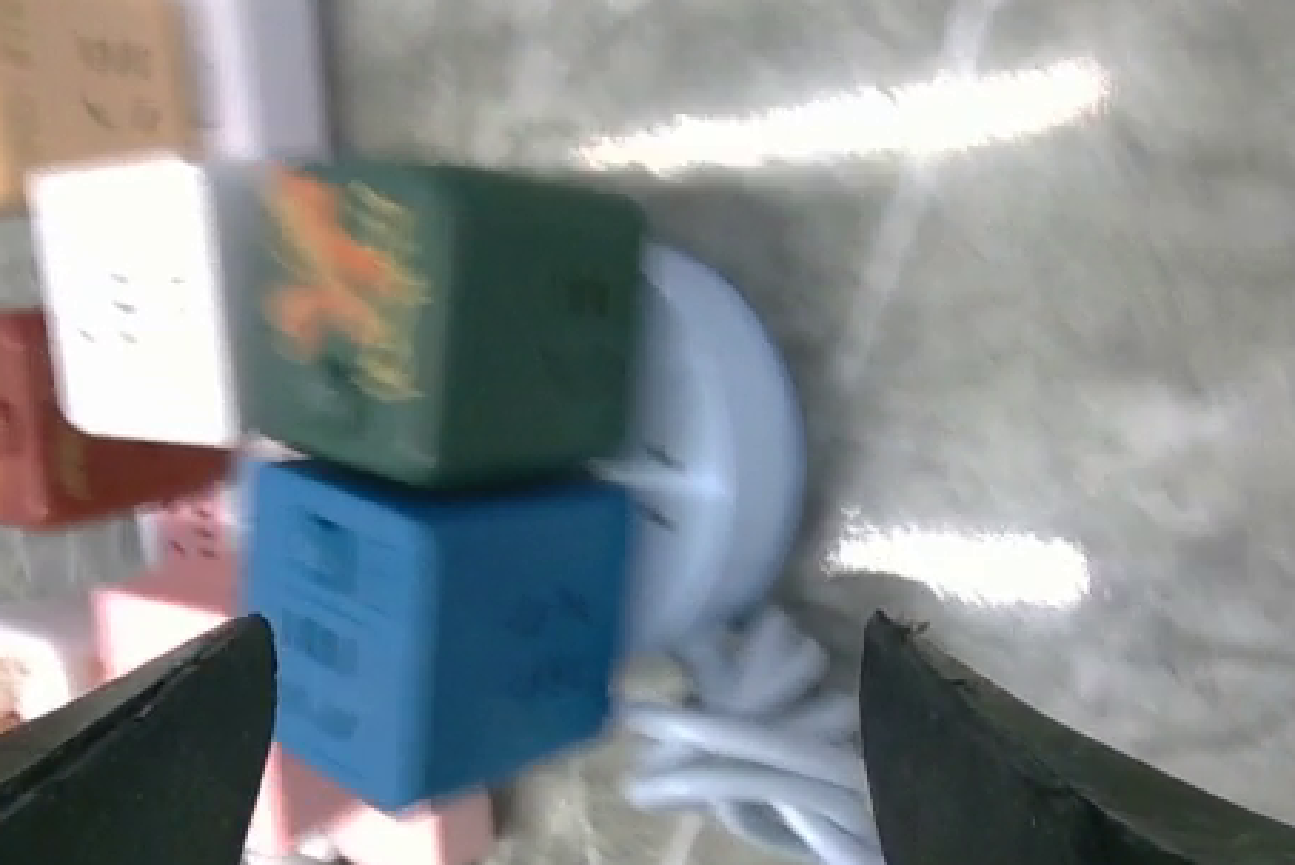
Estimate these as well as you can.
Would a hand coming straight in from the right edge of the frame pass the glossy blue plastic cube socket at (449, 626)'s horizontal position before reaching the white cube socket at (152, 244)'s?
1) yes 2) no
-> 1
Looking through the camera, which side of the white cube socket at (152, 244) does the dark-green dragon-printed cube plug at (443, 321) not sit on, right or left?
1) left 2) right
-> 1
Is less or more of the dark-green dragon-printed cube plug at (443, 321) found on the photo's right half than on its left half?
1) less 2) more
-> 1
